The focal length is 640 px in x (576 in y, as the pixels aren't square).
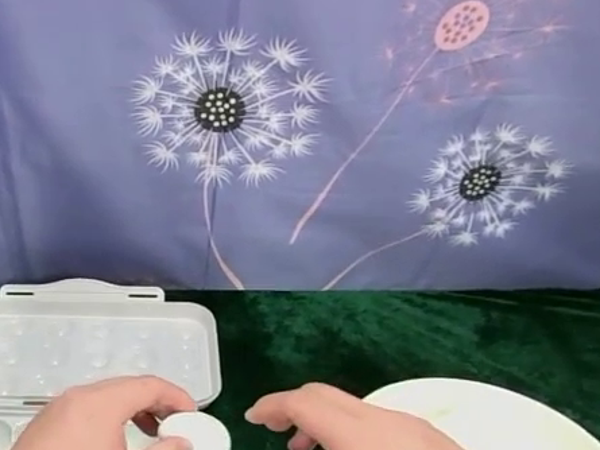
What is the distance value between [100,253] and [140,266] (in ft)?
0.165

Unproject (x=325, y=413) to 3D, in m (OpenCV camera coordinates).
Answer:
(0.017, 0.124, 0.397)

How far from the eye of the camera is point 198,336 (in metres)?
0.687

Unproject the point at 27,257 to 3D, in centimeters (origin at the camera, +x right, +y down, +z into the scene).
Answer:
(-31.0, 3.7, 71.4)

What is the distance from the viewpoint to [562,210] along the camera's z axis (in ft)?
2.549

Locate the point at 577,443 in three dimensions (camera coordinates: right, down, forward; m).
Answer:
(0.202, 0.188, 0.569)

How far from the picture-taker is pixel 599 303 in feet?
2.786

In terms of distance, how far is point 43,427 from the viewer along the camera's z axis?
0.356 metres

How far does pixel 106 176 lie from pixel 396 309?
36.9cm

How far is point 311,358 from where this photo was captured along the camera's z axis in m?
0.714

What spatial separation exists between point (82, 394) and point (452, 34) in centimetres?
45.6

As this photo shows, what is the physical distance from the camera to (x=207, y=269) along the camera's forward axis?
766 mm

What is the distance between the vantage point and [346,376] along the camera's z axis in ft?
2.290

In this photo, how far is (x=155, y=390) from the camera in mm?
401

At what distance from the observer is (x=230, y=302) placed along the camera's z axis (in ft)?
2.578
